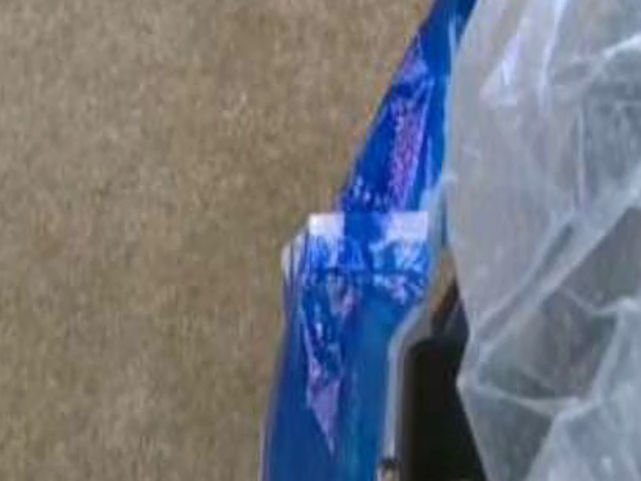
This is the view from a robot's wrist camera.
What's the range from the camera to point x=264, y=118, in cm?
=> Approximately 44.6 centimetres.
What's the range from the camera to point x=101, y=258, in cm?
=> Approximately 41.2 centimetres.
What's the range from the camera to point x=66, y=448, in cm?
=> Approximately 37.6 centimetres.
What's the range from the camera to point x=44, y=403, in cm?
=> Approximately 38.4 centimetres.
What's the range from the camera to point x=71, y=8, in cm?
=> Approximately 46.8 centimetres.
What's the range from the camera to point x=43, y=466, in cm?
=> Approximately 37.3 centimetres.
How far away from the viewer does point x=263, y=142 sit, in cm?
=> Approximately 44.1 centimetres.
